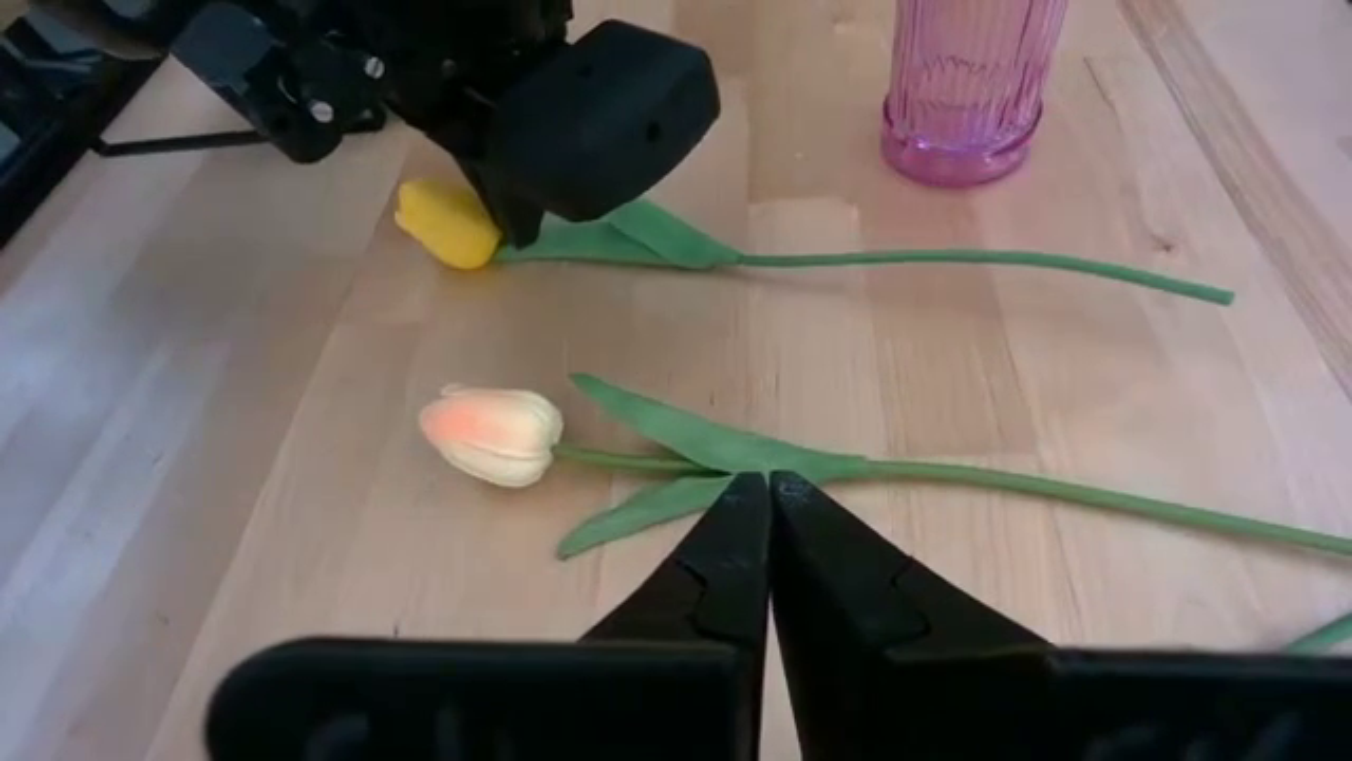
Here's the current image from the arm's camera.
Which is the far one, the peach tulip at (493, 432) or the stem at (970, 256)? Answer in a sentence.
Of the peach tulip at (493, 432) and the stem at (970, 256), the one farther from the camera is the stem.

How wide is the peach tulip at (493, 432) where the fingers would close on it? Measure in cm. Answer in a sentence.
The peach tulip at (493, 432) is roughly 3.2cm across.

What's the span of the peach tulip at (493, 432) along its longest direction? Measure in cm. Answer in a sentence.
The length of the peach tulip at (493, 432) is about 4.8cm.

